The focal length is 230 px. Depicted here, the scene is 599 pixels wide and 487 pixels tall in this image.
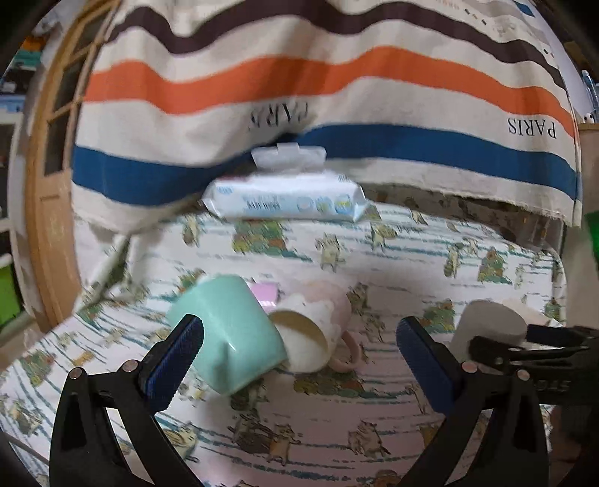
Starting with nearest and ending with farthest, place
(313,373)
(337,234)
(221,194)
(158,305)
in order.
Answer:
(313,373)
(221,194)
(337,234)
(158,305)

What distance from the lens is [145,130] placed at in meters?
0.21

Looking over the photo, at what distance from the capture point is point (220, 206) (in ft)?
0.94

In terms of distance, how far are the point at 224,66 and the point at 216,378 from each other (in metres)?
0.35

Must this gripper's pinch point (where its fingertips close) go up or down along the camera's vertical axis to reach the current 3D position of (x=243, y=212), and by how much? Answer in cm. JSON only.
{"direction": "up", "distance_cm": 8.3}

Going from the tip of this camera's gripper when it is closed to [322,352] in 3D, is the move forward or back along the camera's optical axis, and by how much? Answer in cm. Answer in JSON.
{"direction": "forward", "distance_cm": 8.0}

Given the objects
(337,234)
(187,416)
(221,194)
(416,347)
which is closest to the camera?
(416,347)

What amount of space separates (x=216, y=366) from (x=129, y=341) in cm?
17.4

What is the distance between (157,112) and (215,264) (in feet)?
0.76

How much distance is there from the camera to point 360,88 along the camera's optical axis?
0.27 m

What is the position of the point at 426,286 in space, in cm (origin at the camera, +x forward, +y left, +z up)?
(30.5, -19.3, -5.4)

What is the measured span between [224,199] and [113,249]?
19.5 cm

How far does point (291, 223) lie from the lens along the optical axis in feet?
0.99

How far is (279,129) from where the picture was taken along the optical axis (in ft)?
1.03

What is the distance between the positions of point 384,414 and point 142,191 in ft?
1.24

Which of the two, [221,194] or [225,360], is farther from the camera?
[221,194]

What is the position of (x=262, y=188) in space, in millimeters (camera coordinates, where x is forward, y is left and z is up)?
(276, 44, 76)

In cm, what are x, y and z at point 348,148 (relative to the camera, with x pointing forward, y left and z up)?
(33.3, -8.0, 16.0)

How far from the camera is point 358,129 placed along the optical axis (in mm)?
310

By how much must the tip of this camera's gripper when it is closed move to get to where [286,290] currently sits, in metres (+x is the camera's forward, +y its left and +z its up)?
(0.193, 0.016, -0.022)

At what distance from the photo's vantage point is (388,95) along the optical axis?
27.7cm

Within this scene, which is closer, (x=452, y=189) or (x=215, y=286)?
(x=215, y=286)

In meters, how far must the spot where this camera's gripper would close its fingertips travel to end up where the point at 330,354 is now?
0.11

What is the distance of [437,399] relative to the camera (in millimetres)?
60

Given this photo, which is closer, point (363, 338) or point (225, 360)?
point (225, 360)

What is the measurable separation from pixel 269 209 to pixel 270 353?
176mm

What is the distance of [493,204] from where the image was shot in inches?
16.70
